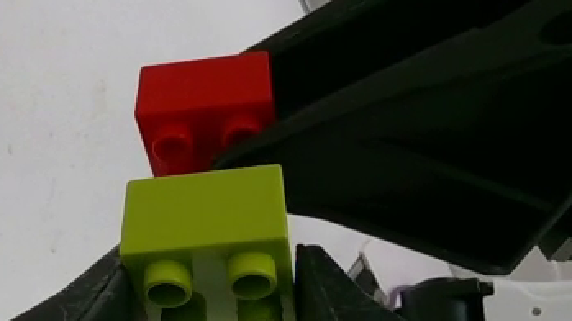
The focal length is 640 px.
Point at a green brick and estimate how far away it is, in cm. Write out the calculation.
Location: (204, 251)
Endpoints: (143, 298), (292, 282)
Size in pixels = √((292 - 143)² + (298 - 282)²) = 150 px
Physical size ≈ 2.9 cm
Depth = focal length · physical size / size in pixels = 640 · 2.9 / 150 = 12.4 cm
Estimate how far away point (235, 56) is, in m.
0.156
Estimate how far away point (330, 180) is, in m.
0.147
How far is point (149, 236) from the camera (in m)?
0.120
